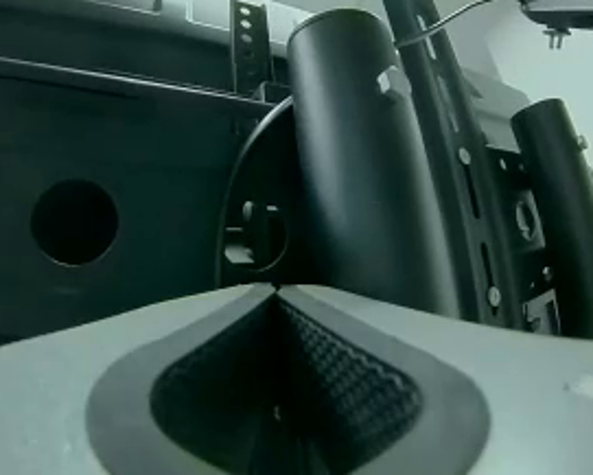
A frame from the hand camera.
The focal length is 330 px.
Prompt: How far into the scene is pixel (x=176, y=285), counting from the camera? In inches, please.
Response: roughly 4.5 inches

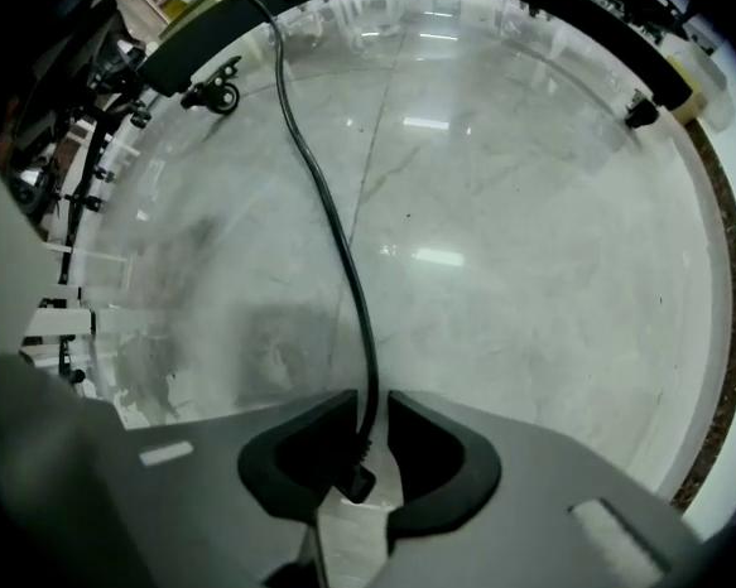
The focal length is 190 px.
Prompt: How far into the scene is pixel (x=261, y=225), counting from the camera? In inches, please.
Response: roughly 4.4 inches

